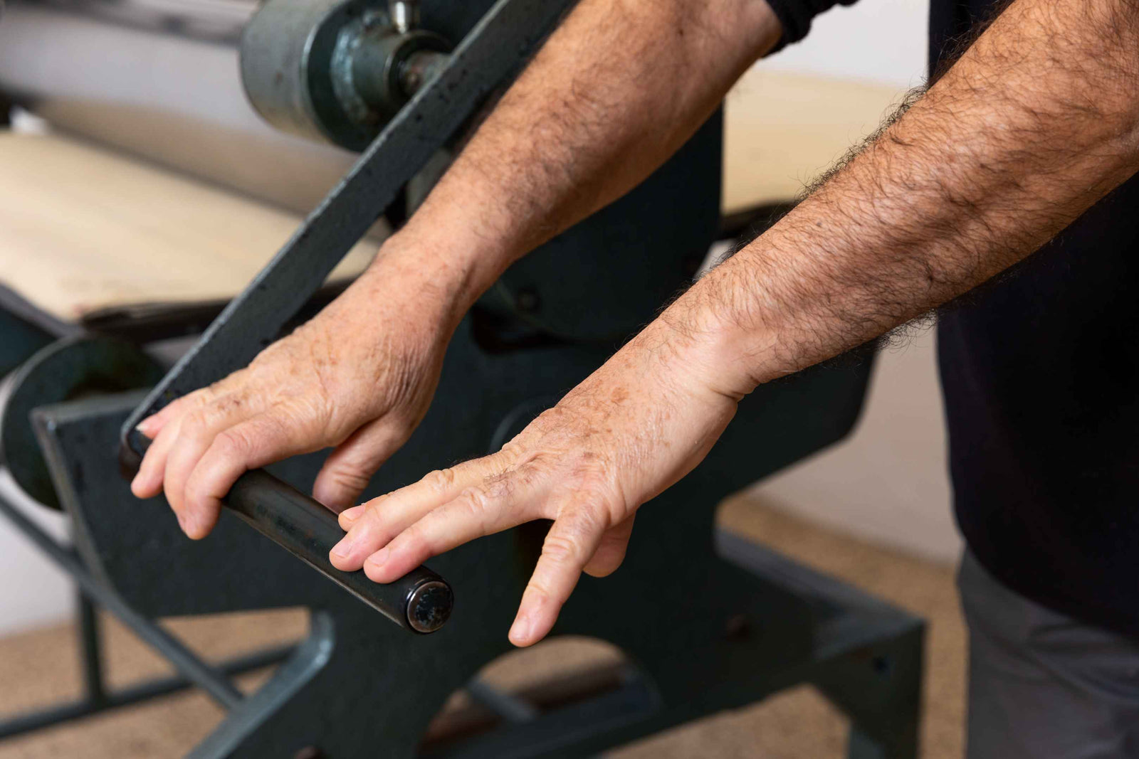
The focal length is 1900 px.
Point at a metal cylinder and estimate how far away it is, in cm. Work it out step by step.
Position in the image: (320, 538)
Edges: (233, 484), (443, 622)
Size in the image = sqrt((443 - 233)^2 + (622 - 484)^2) = 251 px
True size: about 11.0 cm
Depth = focal length * true size / size in the image = 1900 * 11.0 / 251 = 83.3 cm
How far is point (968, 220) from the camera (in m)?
0.81
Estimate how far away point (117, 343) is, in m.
1.14
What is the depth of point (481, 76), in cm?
107.1
